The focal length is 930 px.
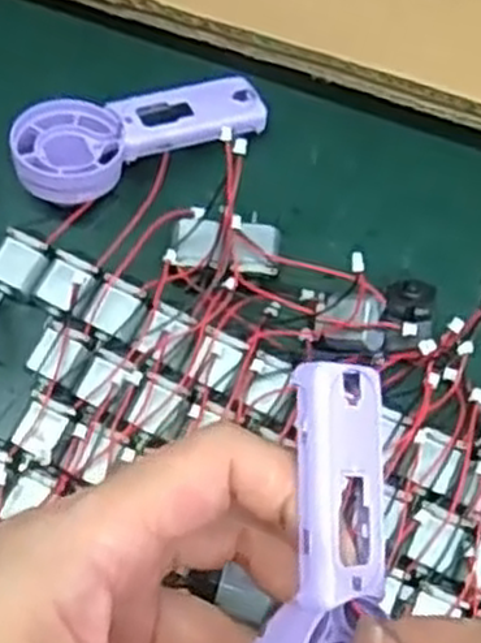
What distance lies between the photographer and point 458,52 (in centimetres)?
34.7

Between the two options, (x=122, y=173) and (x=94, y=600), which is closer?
(x=94, y=600)

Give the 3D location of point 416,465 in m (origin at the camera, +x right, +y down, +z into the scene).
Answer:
(0.057, 0.047, 0.305)

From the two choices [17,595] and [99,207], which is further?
[99,207]

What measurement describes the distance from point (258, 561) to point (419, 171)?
7.23 inches

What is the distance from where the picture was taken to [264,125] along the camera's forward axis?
13.93 inches

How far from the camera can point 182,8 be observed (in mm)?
349

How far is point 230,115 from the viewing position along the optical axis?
349 mm

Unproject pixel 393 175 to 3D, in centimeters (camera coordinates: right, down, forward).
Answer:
(5.8, -5.6, 36.3)

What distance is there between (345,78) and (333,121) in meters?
0.022

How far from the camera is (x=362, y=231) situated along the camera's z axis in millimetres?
353

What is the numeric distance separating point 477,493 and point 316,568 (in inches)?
4.14

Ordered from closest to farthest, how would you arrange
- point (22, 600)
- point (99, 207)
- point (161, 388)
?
point (22, 600)
point (161, 388)
point (99, 207)

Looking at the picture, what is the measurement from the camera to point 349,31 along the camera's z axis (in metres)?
0.347

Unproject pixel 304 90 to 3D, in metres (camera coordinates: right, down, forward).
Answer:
(0.025, -0.089, 0.365)

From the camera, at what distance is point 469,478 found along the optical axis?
30.3 cm

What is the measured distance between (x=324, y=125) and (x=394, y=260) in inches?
2.42

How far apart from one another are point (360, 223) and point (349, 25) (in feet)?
0.237

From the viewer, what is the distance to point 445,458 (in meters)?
0.307

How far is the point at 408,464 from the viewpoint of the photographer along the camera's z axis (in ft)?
0.999

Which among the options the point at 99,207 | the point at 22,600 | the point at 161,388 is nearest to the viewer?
the point at 22,600

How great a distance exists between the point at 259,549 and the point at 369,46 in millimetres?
195

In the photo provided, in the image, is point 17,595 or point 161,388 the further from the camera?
point 161,388
